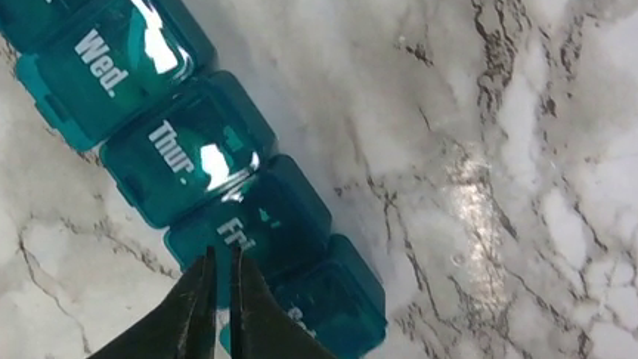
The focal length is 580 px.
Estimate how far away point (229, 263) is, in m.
0.156
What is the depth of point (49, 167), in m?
0.187
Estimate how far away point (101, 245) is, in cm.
19.3
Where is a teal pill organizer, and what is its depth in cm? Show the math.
Position in the image: (123, 53)
Edges: (42, 112), (185, 8)
Span in the image = √((185 − 42)² + (112 − 8)²) = 177 px
Real span ≈ 4.5 cm
Depth = focal length × real span ÷ span in the image = 580 × 4.5 ÷ 177 = 14.7 cm
